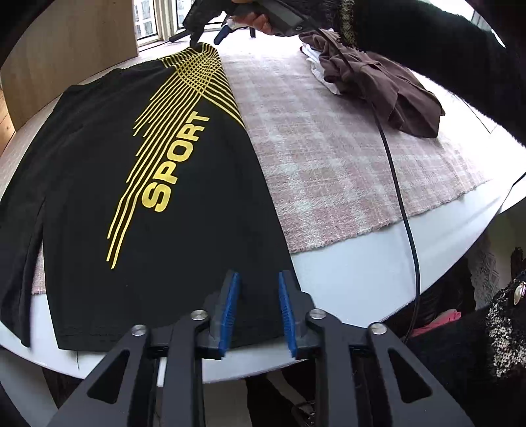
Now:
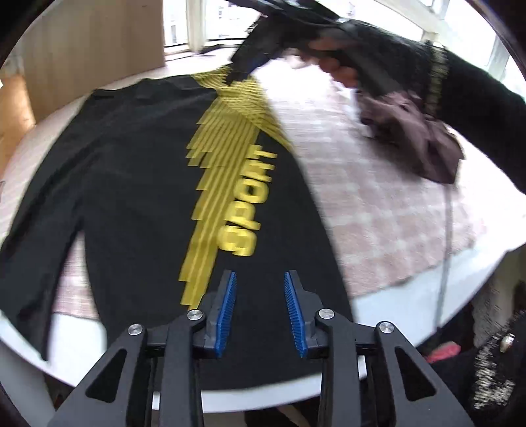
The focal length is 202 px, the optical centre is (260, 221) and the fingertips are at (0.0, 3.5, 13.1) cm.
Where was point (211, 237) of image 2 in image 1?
[137, 195]
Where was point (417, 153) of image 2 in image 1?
[388, 105]
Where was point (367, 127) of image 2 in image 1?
[333, 84]
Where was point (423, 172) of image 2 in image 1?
[400, 125]
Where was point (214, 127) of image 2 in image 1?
[163, 100]
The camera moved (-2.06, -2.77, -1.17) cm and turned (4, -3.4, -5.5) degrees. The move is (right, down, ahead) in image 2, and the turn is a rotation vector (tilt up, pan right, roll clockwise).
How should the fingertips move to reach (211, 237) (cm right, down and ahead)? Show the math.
In image 1: (137, 195)
Lens distortion: too large to triangulate
Depth by eye ≈ 15.3 cm
Right of the camera ≈ -3.9 cm
Down from the camera ≈ 1.2 cm
From the fingertips = (right, down, depth) - fingertips = (-3.9, 1.2, 15.3) - (0.0, 3.5, 13.1) = (-3.9, -2.3, 2.2) cm
If I closed now, would that point be between the fingertips? no
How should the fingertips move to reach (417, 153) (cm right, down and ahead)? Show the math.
In image 1: (388, 105)
Lens distortion: too large to triangulate
Depth by eye ≈ 19.2 cm
Right of the camera ≈ 20.2 cm
Down from the camera ≈ -8.9 cm
From the fingertips = (right, down, depth) - fingertips = (20.2, -8.9, 19.2) - (0.0, 3.5, 13.1) = (20.2, -12.4, 6.1) cm
If I closed now, would that point be between the fingertips? no
